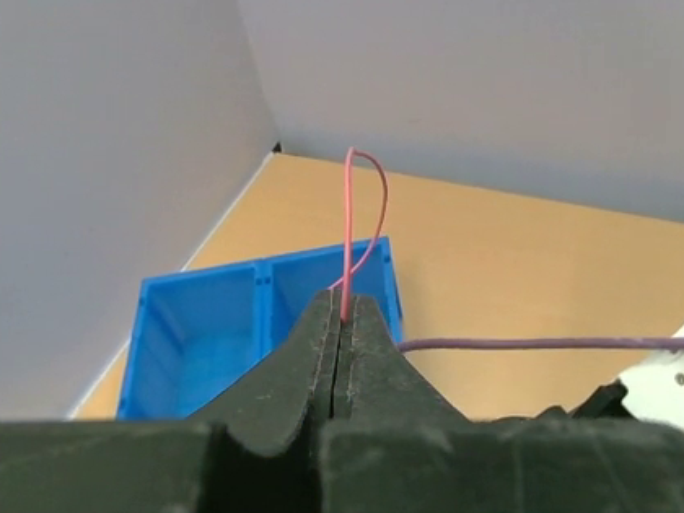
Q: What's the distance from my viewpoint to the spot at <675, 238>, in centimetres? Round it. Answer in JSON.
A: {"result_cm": 82}
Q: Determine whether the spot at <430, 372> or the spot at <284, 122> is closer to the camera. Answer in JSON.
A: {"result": "spot at <430, 372>"}
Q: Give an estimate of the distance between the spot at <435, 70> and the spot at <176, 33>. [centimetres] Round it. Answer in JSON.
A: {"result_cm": 35}
